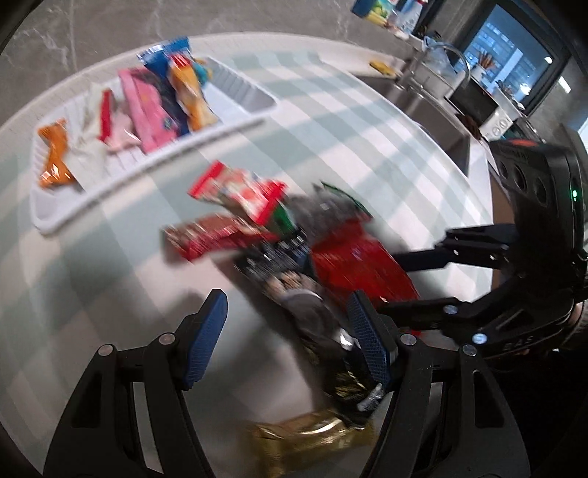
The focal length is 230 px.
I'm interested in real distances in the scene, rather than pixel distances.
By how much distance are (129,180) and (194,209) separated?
3.26 inches

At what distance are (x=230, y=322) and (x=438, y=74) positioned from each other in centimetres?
154.7

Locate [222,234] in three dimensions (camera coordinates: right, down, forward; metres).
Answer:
(-0.054, -0.005, 0.167)

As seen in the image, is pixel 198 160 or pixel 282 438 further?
pixel 198 160

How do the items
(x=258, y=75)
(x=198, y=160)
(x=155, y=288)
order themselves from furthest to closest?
(x=258, y=75), (x=198, y=160), (x=155, y=288)

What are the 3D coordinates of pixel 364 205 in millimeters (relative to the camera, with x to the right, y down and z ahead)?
(83, -43, 263)

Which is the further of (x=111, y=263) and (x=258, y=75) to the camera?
(x=258, y=75)

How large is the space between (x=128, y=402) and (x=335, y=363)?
13.2 centimetres

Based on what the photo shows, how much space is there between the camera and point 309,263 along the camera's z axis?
0.172 m

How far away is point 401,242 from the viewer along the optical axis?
25.7 cm

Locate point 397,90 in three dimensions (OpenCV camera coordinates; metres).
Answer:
(0.527, -0.780, 0.913)

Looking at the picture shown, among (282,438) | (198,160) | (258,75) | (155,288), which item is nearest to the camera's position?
(282,438)

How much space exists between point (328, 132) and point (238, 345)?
29.8cm

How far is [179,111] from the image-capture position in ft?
0.672

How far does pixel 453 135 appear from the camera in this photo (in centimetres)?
103.8

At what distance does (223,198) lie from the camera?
19.8 centimetres

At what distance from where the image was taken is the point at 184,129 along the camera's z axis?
0.701ft

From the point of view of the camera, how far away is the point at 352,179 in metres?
0.276

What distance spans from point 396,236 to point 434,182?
0.197m

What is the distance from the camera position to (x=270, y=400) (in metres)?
0.144

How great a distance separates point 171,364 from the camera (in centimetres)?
6.1

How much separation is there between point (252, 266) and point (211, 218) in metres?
0.053

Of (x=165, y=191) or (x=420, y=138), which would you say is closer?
(x=165, y=191)
